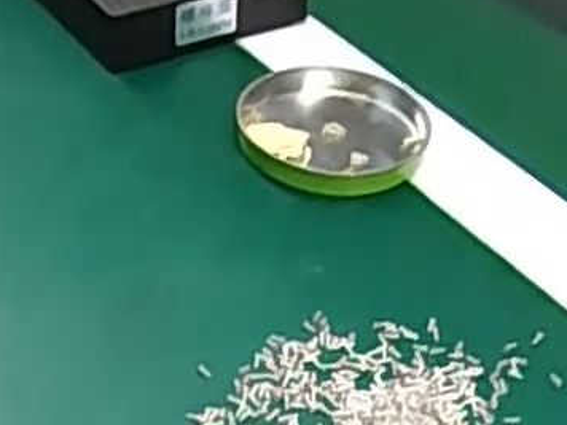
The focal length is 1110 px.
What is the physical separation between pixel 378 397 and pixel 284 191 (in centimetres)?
9.4

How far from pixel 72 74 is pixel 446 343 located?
0.18 meters

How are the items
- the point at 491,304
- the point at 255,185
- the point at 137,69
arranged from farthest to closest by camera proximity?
the point at 137,69, the point at 255,185, the point at 491,304

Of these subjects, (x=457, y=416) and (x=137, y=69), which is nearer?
(x=457, y=416)

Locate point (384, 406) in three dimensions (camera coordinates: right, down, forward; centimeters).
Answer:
(2.7, 5.2, 29.2)

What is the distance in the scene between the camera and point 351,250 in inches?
13.74

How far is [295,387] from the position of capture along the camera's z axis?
0.30 metres

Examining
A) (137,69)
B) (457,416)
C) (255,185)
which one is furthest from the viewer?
(137,69)

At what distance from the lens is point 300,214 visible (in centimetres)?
36.0

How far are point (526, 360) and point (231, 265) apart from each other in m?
0.09

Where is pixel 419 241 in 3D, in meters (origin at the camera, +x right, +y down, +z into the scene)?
(0.043, 0.009, 0.350)

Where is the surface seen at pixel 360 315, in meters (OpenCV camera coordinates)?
(0.022, 0.030, 0.319)

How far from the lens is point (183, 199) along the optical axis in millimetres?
359

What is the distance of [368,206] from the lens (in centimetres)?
36.9

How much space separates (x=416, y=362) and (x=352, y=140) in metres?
0.10

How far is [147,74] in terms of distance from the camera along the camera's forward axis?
417mm

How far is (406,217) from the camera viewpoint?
0.36 metres

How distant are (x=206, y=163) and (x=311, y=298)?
0.236 feet

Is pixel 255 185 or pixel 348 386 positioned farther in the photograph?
pixel 255 185

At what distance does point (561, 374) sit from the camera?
0.31 meters

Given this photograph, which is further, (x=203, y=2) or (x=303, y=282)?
(x=203, y=2)

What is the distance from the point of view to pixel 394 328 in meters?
0.32

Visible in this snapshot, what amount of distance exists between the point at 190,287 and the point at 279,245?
0.110ft
